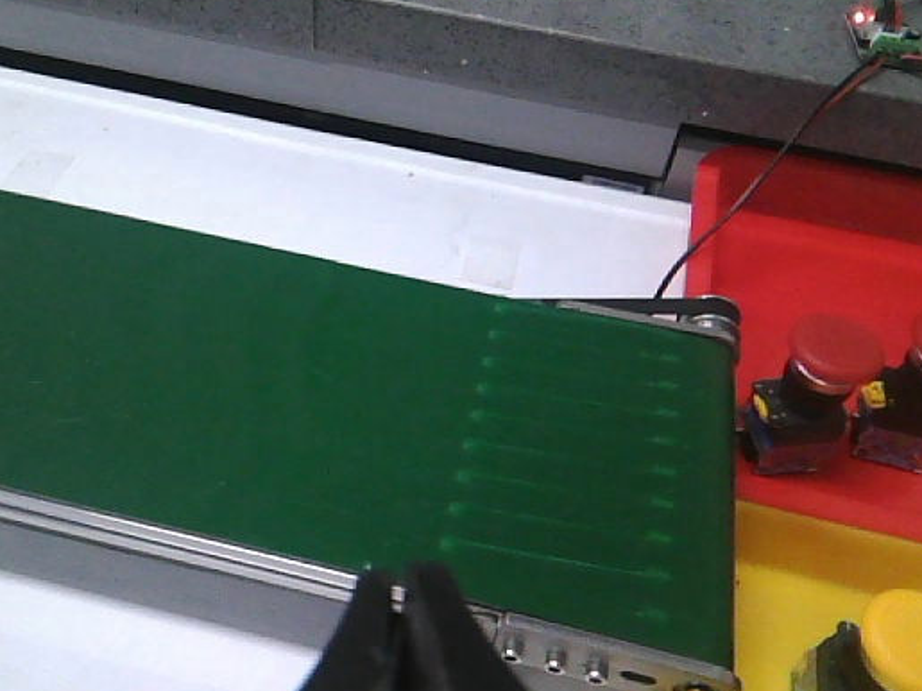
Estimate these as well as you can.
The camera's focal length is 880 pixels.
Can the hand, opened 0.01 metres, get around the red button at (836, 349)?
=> Nope
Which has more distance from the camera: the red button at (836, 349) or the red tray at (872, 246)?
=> The more distant is the red tray.
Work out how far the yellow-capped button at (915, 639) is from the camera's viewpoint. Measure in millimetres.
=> Roughly 287 millimetres.
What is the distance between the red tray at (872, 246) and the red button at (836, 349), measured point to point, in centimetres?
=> My estimate is 20.0 centimetres.
